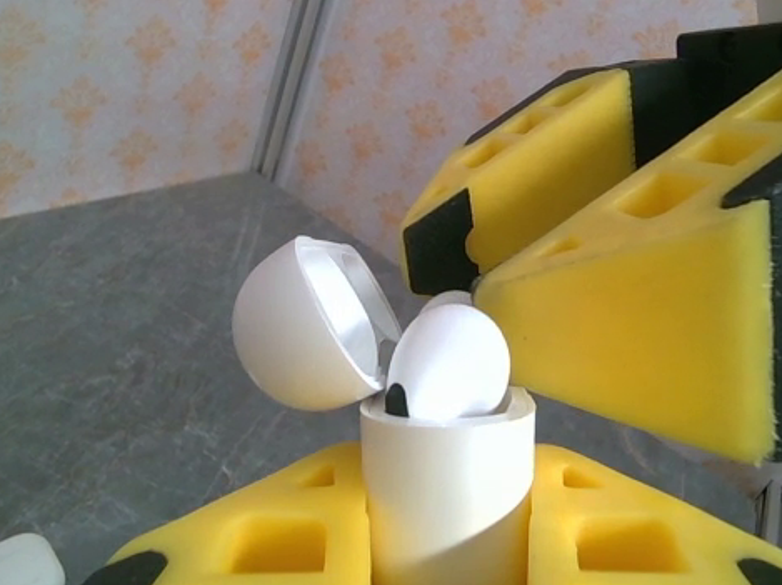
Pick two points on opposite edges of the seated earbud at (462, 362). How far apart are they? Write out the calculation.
Real size ~ 1.4 cm
Edge pixels: (391, 362), (509, 362)
Apparent size = 509 - 391 = 118 px
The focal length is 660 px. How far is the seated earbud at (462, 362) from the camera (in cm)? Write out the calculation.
Depth = focal length * real size / apparent size = 660 * 1.4 / 118 = 7.8 cm
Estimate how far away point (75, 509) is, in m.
0.393
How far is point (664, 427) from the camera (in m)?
0.086
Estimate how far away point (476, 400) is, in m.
0.075
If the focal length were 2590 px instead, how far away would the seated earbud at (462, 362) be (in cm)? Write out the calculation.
Depth = focal length * real size / apparent size = 2590 * 1.4 / 118 = 30.7 cm
